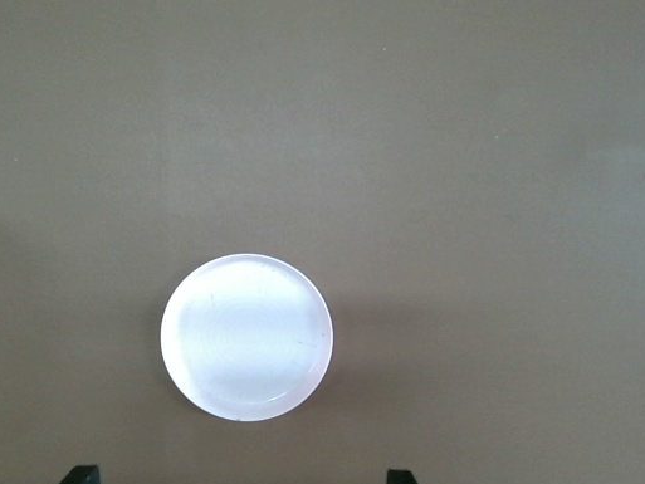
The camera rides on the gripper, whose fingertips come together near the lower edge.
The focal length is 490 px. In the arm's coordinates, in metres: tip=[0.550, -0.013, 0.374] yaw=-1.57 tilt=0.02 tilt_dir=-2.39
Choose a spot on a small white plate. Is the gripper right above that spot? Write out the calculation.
Small white plate: pixel (247, 326)
Spot straight below the gripper: (261, 313)
Gap right in the picture: about -0.016 m
Gap up in the picture: about -0.014 m
Picture right, in the arm's axes = (cos(yaw), sin(yaw)) = (cos(-1.57), sin(-1.57)) = (0.001, -1.000)
Picture up, in the arm's axes = (-sin(yaw), cos(yaw)) = (1.000, 0.001)
Move = gap right * picture right + gap up * picture up = -0.016 * (0.001, -1.000) + (-0.014) * (1.000, 0.001) = (-0.014, 0.016) m
Target = tip + move = (0.550, -0.013) + (-0.014, 0.016) = (0.536, 0.003) m
Length of the move = sqrt((-0.014)^2 + 0.016^2) = 0.021 m
Lined up (within 0.02 m)? 0.021 >= 0.02, so no
